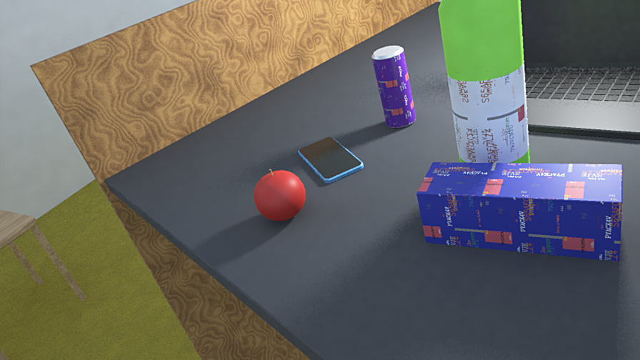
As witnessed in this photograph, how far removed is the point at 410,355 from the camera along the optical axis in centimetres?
46.0

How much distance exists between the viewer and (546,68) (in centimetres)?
87.8

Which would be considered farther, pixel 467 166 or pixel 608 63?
pixel 608 63

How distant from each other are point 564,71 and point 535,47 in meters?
0.070

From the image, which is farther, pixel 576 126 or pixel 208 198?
pixel 208 198

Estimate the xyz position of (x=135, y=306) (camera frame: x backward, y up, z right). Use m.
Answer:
(-2.134, -0.547, -0.802)

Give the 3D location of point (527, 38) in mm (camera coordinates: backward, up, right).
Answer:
(-885, 255, 373)

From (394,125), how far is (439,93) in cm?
14.6

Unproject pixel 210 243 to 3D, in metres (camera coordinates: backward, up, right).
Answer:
(-0.712, -0.092, -0.159)

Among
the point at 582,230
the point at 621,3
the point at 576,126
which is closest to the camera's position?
the point at 582,230

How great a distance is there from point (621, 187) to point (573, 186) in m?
0.041

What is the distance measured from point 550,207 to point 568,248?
5.3 cm

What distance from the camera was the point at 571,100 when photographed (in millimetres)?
760

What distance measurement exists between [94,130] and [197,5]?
13.41 inches

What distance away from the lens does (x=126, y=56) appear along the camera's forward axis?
987mm

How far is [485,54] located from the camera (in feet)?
1.781

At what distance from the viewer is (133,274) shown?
2341 millimetres

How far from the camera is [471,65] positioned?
555mm

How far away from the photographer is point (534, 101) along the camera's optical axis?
78.9 centimetres

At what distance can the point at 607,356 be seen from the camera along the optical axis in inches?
16.08

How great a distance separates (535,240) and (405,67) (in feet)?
1.302

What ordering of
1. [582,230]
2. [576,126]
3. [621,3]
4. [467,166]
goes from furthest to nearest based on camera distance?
[621,3], [576,126], [467,166], [582,230]
